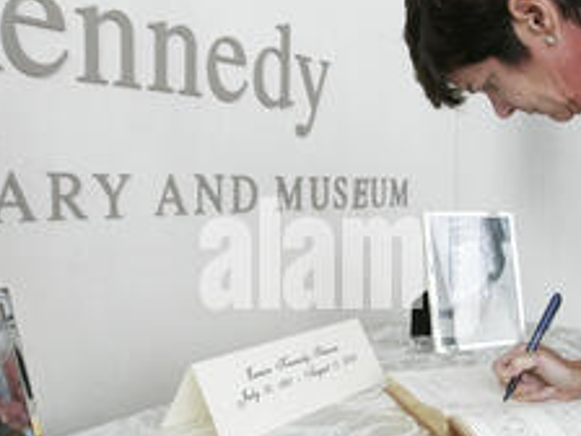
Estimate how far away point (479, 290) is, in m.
1.228
